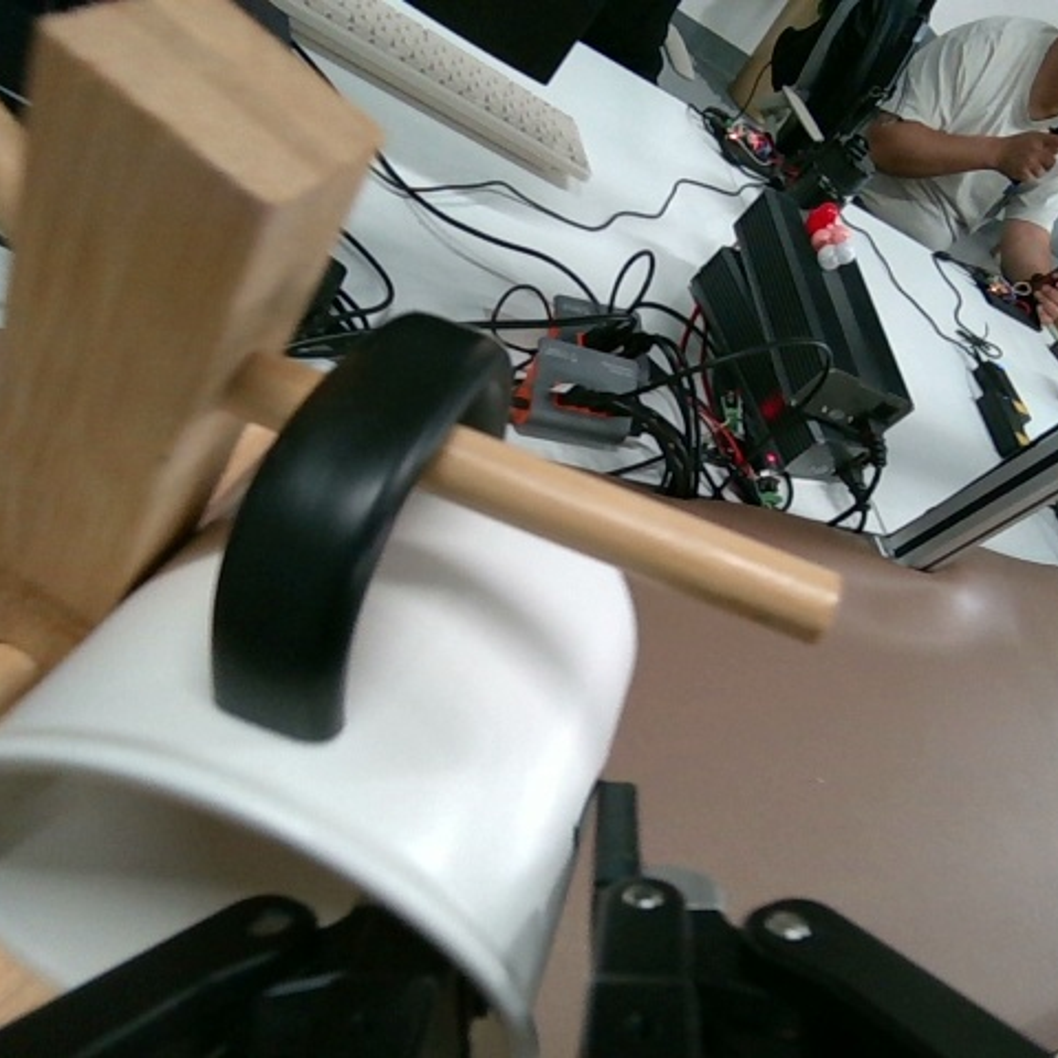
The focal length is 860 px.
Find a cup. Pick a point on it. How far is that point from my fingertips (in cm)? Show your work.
Where the fingertips would meet: at (550, 861), depth ≈ 16.4 cm
Cup: at (124, 810), depth ≈ 14.9 cm
Ahead = object depth − fingertip depth = 14.9 − 16.4 = -1.5 cm
Right of the fingertips ≈ -7.4 cm
Down from the fingertips ≈ -1.5 cm
Total distance = √(ahead² + right² + down²) = √((-1.5)² + (-7.4)² + (-1.5)²) = 7.7 cm
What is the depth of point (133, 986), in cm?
10.0
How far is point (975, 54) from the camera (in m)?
1.635
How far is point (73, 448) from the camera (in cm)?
11.8
